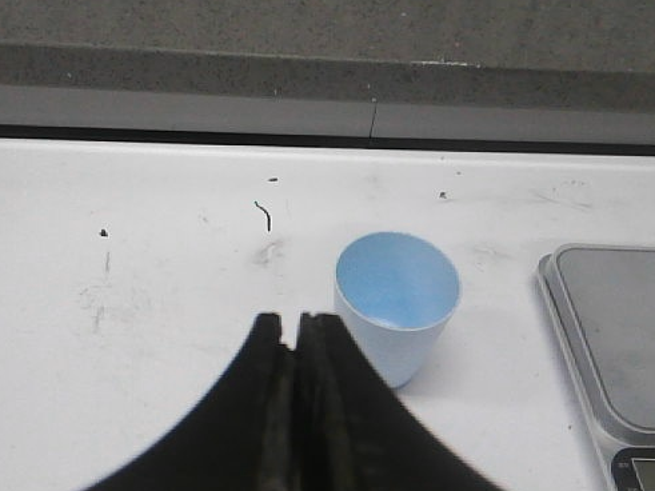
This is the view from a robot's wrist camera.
What's the 3D distance the spot at pixel (582, 318) to the spot at pixel (499, 226)?
Answer:
5.0 in.
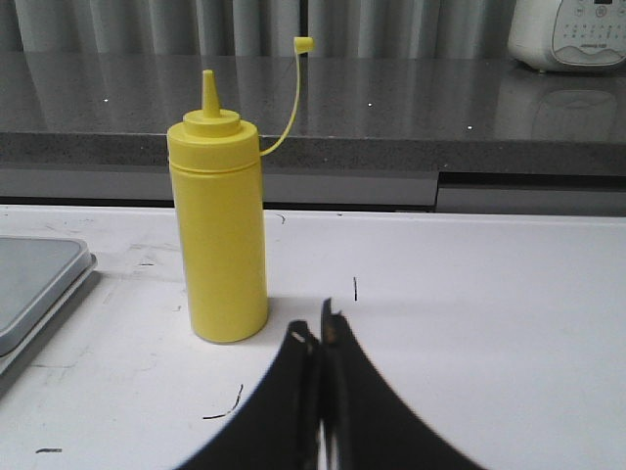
What's the 3D distance the spot at pixel (232, 387) to the spot at pixel (331, 212)?
Answer:
11.4 in.
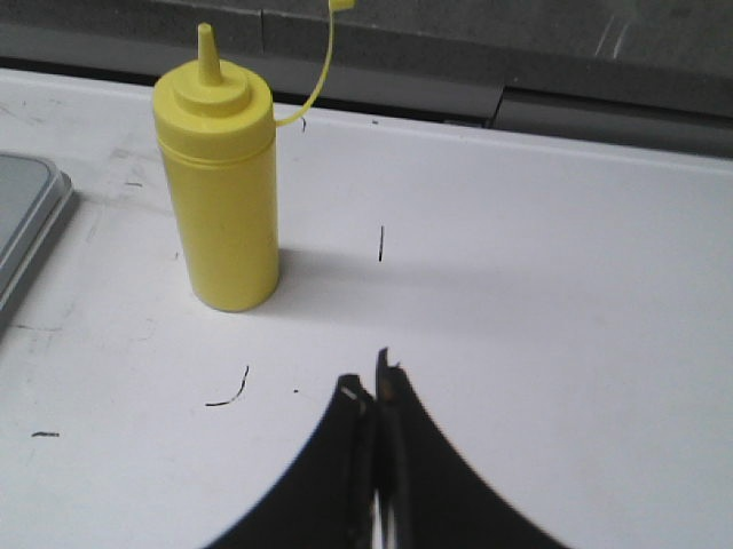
What's the 3D distance the spot at pixel (212, 154) to the spot at pixel (682, 70)?
Answer:
16.7 in.
